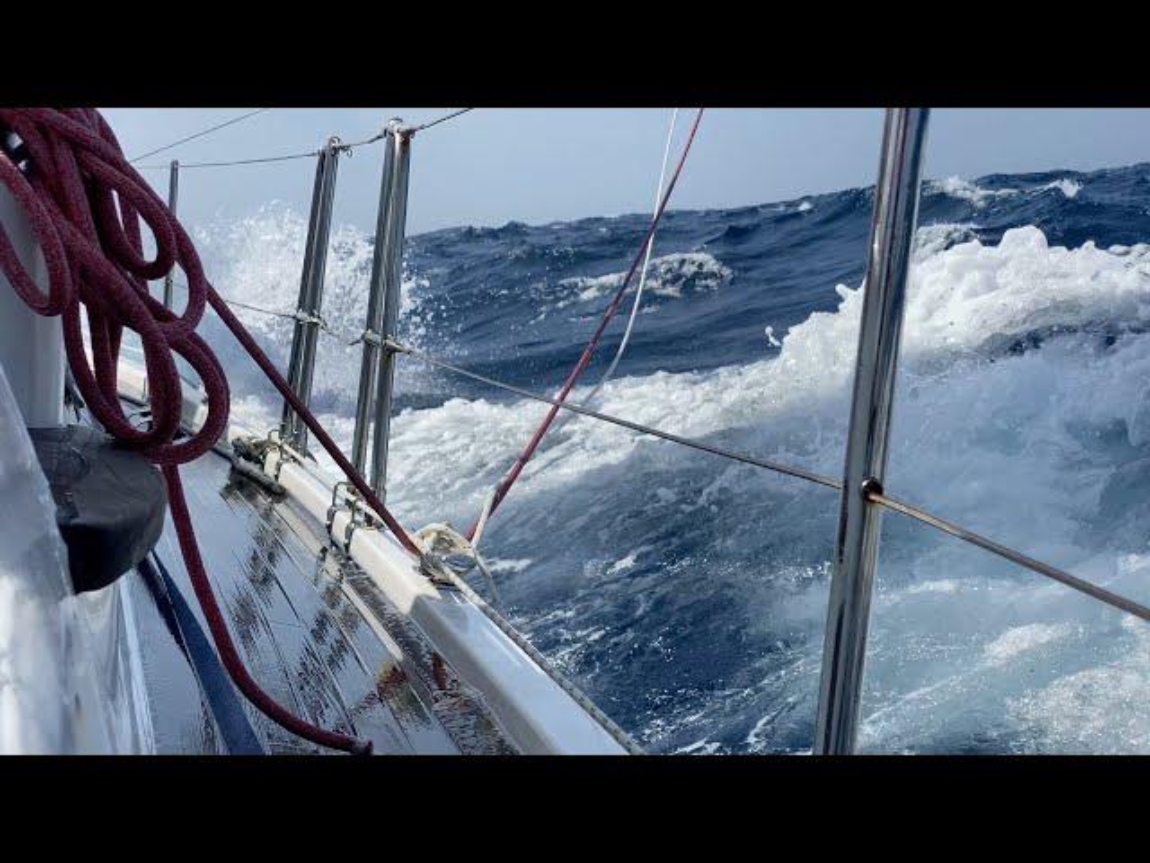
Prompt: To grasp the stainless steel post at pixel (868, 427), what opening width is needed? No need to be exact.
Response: 2 cm

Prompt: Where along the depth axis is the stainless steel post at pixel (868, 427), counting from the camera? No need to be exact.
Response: 117 cm

